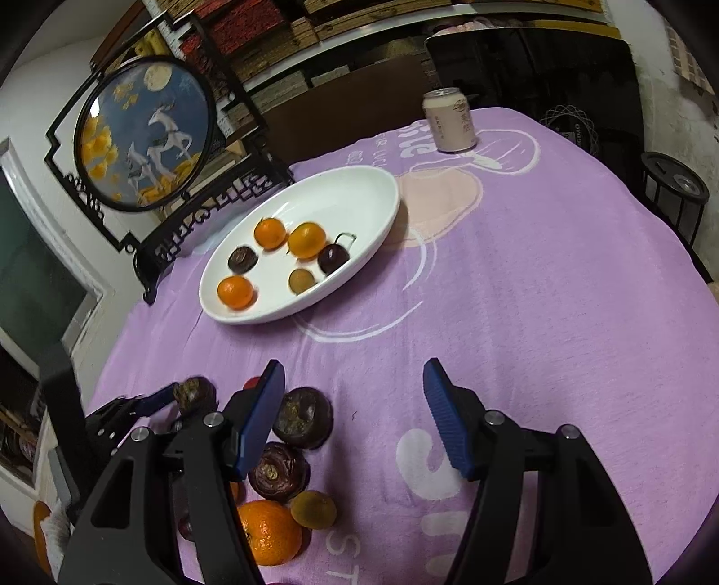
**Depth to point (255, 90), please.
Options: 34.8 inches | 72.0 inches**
34.8 inches

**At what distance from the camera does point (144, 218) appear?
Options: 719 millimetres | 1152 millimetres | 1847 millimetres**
1152 millimetres

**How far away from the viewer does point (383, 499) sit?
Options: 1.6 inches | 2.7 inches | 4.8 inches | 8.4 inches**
4.8 inches

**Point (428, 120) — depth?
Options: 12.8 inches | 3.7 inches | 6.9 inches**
12.8 inches

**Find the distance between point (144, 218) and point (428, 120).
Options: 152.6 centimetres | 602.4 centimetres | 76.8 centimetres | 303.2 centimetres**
152.6 centimetres

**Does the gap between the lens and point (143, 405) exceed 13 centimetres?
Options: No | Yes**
Yes

